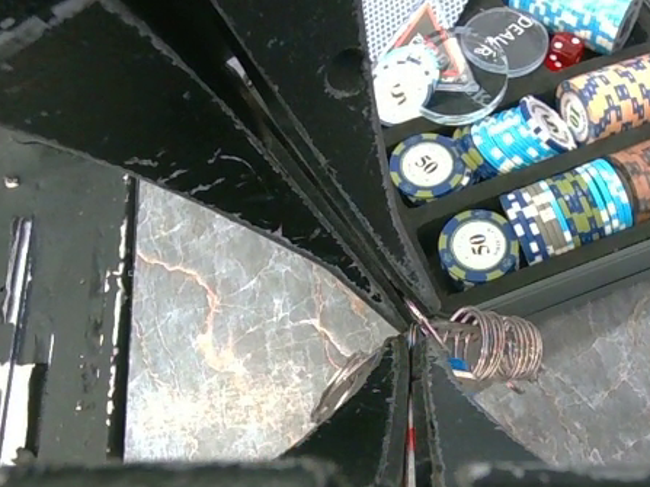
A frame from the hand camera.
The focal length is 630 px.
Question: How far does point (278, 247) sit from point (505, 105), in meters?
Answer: 0.157m

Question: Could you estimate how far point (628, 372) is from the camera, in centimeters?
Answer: 31.1cm

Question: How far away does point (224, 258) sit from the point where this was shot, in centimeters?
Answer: 39.4cm

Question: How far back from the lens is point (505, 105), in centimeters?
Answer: 33.8cm

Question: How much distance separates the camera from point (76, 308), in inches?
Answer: 15.6in

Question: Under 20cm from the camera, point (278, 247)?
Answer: No

